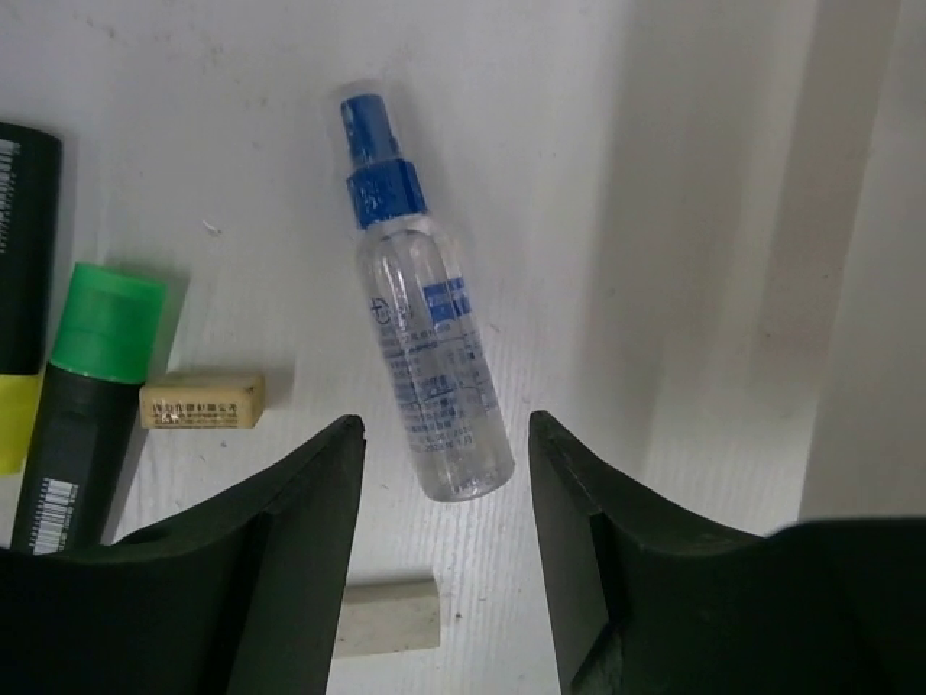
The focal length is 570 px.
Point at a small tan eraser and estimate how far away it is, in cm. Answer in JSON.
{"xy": [203, 401], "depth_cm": 17.1}
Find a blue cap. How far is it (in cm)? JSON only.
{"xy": [385, 190], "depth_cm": 17.2}
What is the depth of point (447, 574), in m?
0.21
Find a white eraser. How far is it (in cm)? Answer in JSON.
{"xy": [388, 616], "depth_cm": 20.4}
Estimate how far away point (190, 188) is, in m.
0.18
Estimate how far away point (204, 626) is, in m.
0.06
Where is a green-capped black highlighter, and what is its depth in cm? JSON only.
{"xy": [87, 377], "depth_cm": 17.0}
